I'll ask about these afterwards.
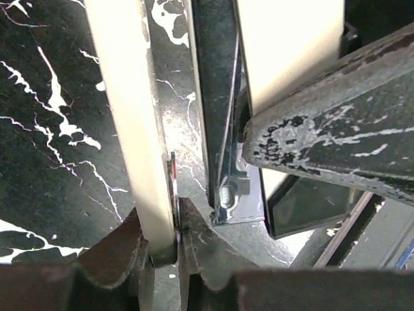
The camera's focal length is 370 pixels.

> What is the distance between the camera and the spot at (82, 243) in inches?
About 8.5 inches.
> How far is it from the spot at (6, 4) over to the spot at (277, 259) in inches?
Looks like 9.7 inches.
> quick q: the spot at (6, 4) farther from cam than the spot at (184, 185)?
No
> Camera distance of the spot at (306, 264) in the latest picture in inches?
I'd estimate 12.2 inches.
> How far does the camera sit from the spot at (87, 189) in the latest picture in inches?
8.4 inches.
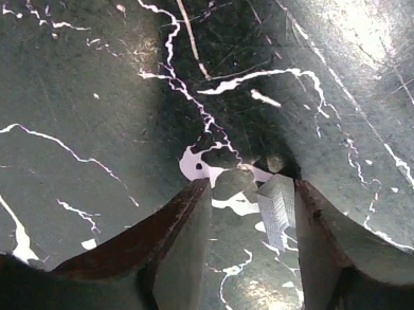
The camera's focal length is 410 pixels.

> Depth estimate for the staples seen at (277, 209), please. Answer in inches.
6.2 inches.
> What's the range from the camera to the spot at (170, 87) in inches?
Maybe 5.3 inches.
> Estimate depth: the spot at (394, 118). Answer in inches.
Approximately 5.3 inches.
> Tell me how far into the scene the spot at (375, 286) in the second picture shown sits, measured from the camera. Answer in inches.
Somewhere near 1.9 inches.
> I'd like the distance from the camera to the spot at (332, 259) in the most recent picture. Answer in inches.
It's about 3.0 inches away.
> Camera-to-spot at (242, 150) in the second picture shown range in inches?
It's 5.7 inches away.
